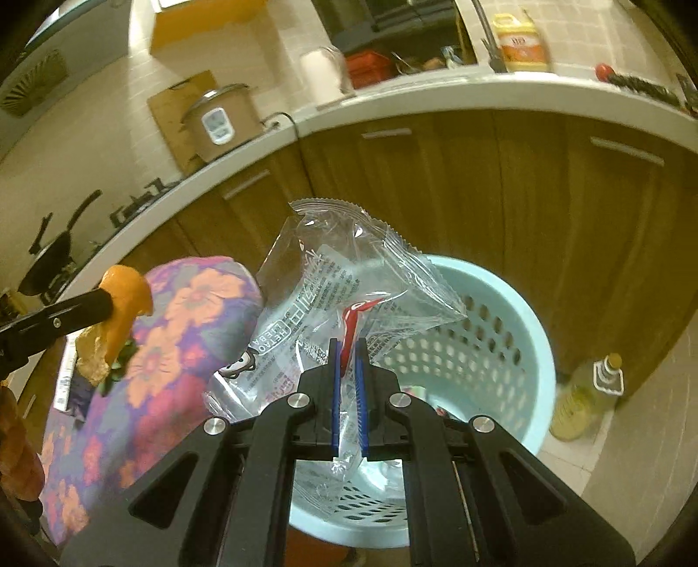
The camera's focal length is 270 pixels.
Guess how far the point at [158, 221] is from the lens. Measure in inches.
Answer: Approximately 19.6 in
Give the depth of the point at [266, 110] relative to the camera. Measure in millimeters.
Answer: Approximately 1084 mm
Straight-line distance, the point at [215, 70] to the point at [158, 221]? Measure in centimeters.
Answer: Approximately 93.1 cm
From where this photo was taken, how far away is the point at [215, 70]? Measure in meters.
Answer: Approximately 0.837 m
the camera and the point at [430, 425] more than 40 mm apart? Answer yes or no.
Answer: Yes
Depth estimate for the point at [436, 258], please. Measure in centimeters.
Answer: Approximately 26.7 cm
